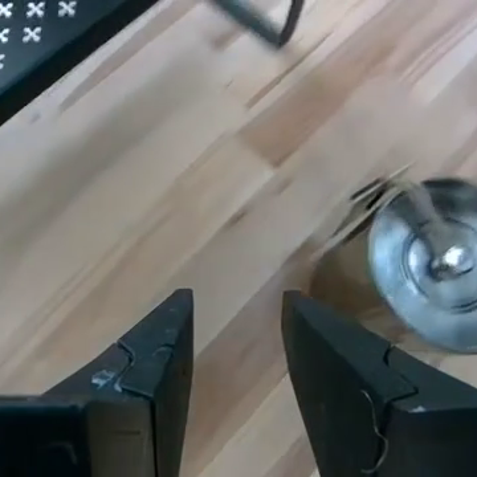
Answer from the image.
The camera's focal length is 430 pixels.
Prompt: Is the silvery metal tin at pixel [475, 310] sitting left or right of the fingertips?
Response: Right

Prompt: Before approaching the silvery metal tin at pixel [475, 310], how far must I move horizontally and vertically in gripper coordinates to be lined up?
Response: Right: 105mm; down: 32mm

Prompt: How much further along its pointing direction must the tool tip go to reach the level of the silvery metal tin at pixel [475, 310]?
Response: 61mm

